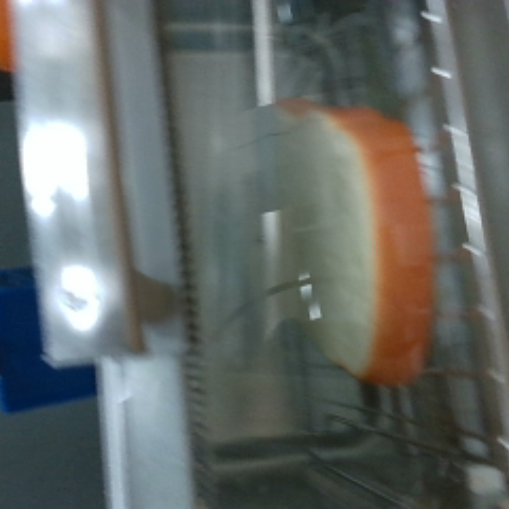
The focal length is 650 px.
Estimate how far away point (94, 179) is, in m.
0.143
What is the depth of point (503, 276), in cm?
19.4
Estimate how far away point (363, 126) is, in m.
0.229
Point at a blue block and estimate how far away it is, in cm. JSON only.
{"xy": [22, 382], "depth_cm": 25.5}
